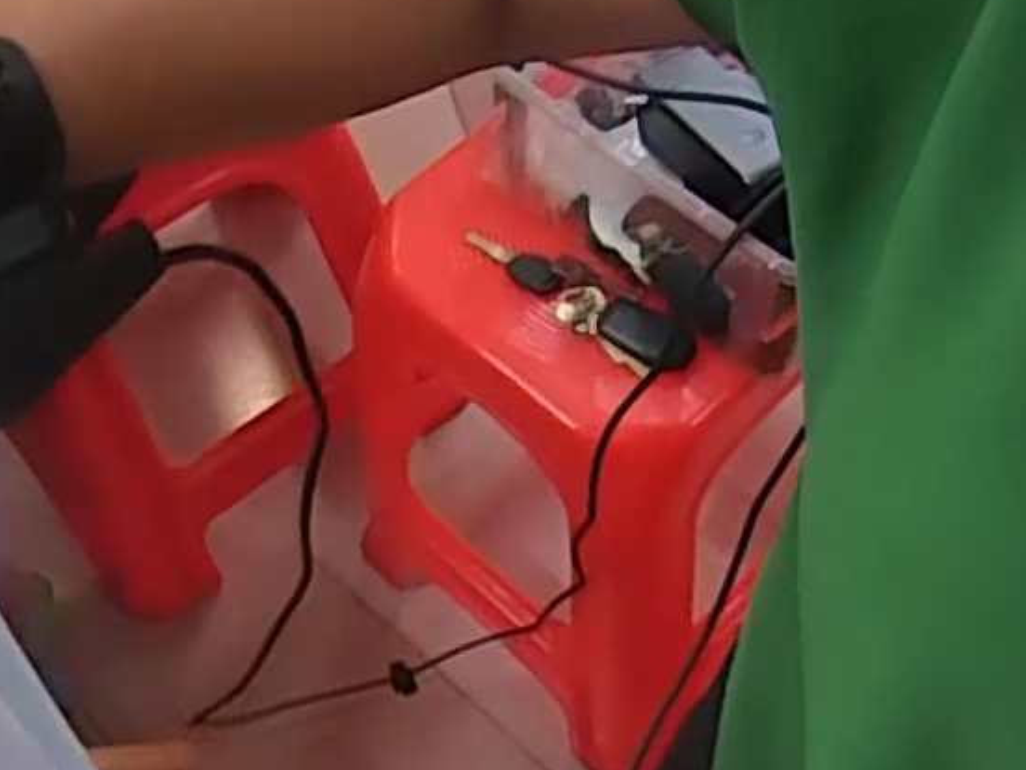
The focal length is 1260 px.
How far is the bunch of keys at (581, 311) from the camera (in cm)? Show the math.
Edges: (466, 236), (691, 363)
True size ≈ 15.7 cm
Size in the image = sqrt((691 - 466)^2 + (363 - 236)^2) = 258 px
Distance = focal length * true size / size in the image = 1260 * 15.7 / 258 = 76.7 cm
